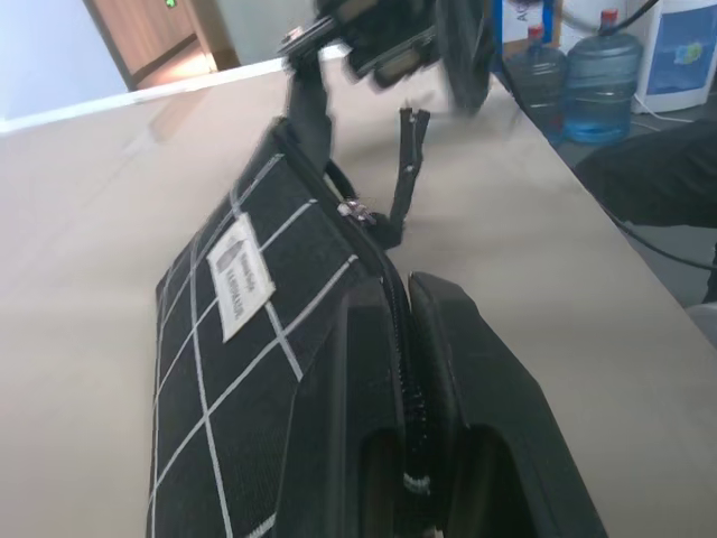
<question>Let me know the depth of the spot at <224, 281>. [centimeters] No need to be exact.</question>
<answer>17</answer>
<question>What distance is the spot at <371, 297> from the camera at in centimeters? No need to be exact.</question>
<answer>8</answer>
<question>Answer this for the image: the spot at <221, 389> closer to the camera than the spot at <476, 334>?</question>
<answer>No.</answer>
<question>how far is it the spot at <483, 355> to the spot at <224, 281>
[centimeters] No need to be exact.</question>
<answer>12</answer>
